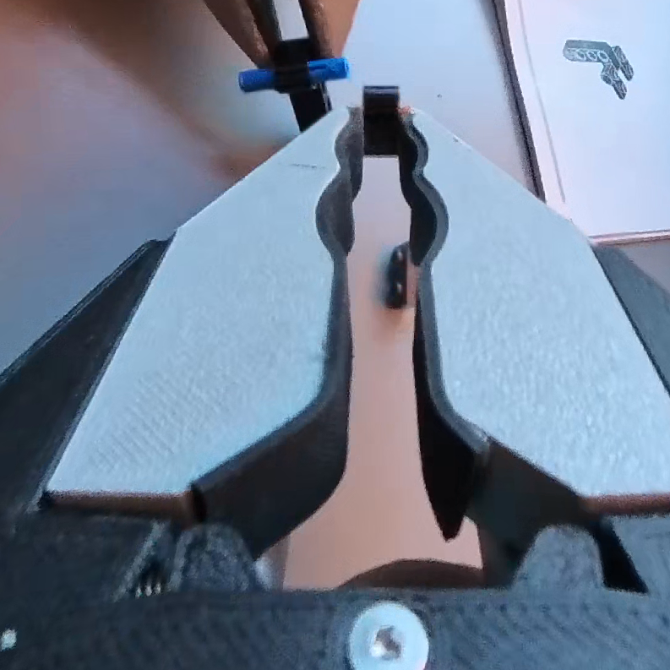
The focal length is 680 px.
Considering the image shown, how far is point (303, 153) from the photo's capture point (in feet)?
0.368

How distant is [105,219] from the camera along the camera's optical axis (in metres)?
0.152

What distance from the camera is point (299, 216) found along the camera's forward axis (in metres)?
0.100

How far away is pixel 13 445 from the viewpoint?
0.075 meters

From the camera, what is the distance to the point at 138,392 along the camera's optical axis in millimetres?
79

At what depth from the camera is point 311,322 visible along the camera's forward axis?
0.085 metres

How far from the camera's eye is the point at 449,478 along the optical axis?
8.0 centimetres

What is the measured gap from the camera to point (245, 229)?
0.323 ft

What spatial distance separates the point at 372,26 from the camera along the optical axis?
179 millimetres

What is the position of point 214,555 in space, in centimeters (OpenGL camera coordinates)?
(-1.0, -1.7, -6.5)
